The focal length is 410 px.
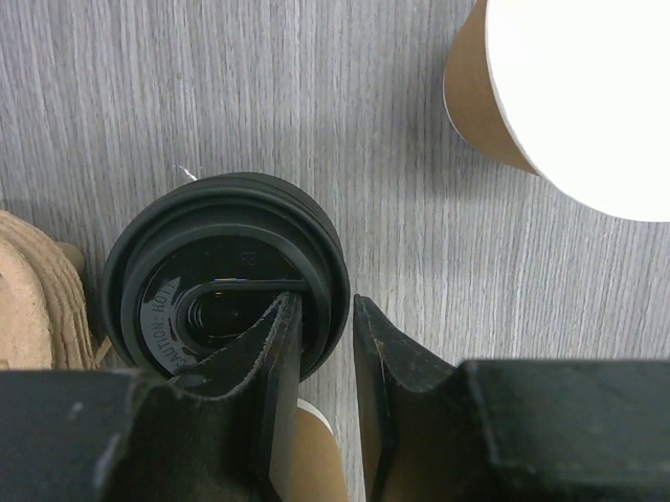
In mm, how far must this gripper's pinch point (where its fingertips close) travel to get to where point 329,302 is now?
7

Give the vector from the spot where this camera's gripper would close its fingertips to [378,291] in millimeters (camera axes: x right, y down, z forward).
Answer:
(23, 0, 45)

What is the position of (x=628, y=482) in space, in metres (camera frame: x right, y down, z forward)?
(0.021, 0.016, 0.029)

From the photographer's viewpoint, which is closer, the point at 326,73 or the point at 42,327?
the point at 42,327

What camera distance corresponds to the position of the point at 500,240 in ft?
0.622

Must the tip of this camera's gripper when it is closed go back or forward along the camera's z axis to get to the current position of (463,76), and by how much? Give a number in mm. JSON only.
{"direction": "back", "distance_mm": 20}

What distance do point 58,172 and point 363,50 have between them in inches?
5.67

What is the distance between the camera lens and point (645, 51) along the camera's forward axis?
0.284 feet

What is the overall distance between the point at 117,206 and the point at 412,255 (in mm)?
136

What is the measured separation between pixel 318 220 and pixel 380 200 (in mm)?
51

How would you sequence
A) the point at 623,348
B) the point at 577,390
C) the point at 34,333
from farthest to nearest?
the point at 623,348 > the point at 34,333 > the point at 577,390

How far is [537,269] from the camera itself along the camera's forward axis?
193 mm

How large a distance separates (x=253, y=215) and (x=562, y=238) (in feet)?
0.471

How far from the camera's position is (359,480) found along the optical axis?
21.9 cm

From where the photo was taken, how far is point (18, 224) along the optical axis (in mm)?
140

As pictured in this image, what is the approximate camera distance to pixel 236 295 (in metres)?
0.138

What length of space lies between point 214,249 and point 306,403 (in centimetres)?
10.9

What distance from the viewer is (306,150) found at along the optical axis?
18.0 centimetres

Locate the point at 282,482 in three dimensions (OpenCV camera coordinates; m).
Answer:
(-0.012, 0.050, 0.088)

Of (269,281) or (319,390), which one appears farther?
(319,390)

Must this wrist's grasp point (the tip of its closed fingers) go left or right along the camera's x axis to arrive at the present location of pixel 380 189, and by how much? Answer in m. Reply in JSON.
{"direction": "right", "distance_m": 0.023}

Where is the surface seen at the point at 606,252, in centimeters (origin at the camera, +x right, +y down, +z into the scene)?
(12.7, 0.0, 19.1)

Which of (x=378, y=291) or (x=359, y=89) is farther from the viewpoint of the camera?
(x=378, y=291)

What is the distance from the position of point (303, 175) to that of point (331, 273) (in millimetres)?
56

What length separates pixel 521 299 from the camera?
19.6 cm

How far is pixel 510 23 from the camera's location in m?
0.085

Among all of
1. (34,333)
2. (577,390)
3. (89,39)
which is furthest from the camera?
(89,39)
